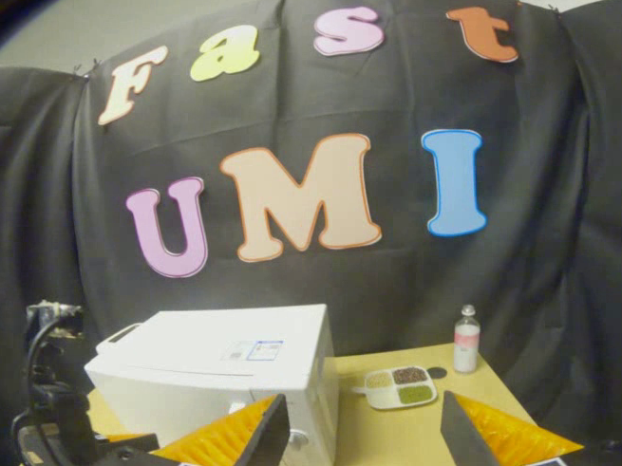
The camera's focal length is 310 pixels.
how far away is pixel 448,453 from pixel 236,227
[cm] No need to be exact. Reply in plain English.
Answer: Roughly 75 centimeters in a straight line.
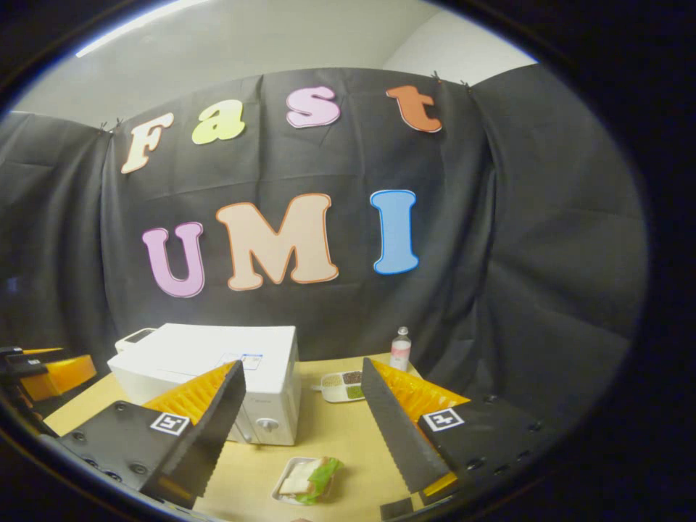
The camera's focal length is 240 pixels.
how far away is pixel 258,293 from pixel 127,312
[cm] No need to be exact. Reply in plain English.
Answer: Roughly 70 centimeters in a straight line.
